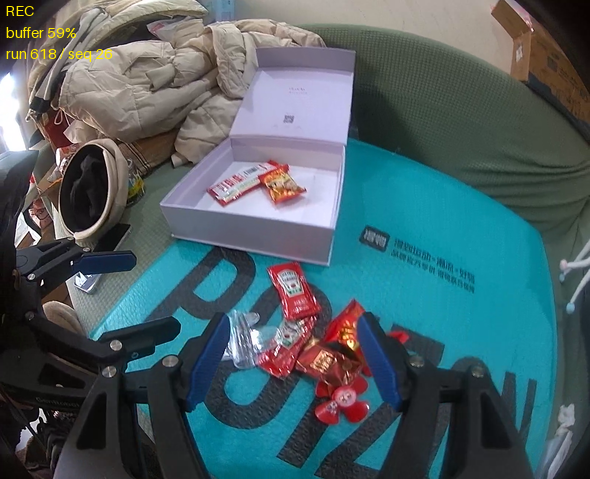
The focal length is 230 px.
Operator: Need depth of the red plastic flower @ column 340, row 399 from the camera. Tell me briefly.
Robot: Somewhere near 0.153 m.
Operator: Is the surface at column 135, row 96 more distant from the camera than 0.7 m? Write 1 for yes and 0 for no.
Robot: 0
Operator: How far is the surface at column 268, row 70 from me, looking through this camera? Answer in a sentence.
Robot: The surface at column 268, row 70 sits about 0.401 m away.
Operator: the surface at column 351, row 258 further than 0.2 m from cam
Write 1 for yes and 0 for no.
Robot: 1
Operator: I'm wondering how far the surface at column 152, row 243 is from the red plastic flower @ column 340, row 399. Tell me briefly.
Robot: Close to 0.323 m.
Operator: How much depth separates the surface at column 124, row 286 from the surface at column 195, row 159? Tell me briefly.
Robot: 0.184 m farther.
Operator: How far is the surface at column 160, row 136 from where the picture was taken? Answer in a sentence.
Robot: The depth is 0.433 m.
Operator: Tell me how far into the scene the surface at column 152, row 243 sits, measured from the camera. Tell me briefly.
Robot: 0.300 m from the camera.
